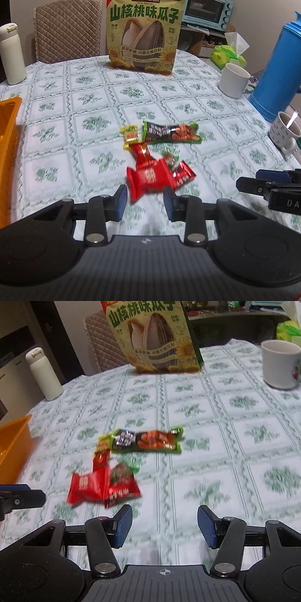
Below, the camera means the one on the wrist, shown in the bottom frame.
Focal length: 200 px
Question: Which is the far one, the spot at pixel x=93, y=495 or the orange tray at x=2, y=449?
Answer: the orange tray at x=2, y=449

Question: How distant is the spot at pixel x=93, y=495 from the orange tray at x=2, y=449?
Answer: 16.6 inches

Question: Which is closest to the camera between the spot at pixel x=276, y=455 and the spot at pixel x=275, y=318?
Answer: the spot at pixel x=276, y=455

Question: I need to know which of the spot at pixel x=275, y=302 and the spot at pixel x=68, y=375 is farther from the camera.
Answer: the spot at pixel x=68, y=375

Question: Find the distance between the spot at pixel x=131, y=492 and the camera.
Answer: 9.8 inches

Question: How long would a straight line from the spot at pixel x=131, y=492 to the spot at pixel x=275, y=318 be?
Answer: 46.0 inches

